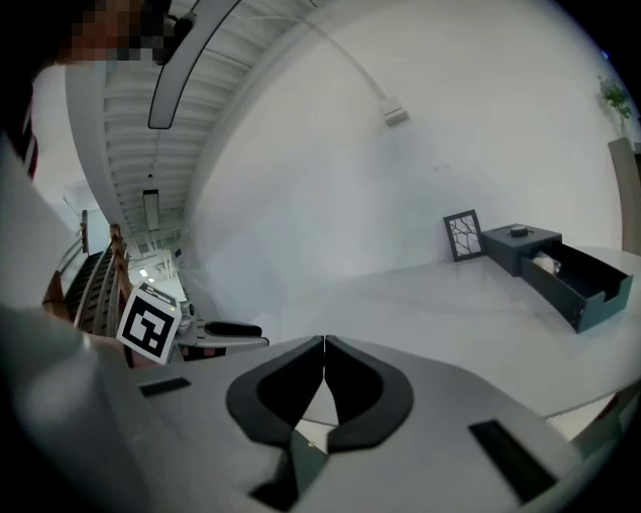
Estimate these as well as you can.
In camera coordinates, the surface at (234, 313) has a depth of 5.5ft.
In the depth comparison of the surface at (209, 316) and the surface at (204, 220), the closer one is the surface at (204, 220).
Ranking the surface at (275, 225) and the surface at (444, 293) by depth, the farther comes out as the surface at (275, 225).
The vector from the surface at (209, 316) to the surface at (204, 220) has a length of 5.7ft.
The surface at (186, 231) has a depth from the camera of 7.2ft.
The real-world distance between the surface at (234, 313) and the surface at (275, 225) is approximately 4.7ft.
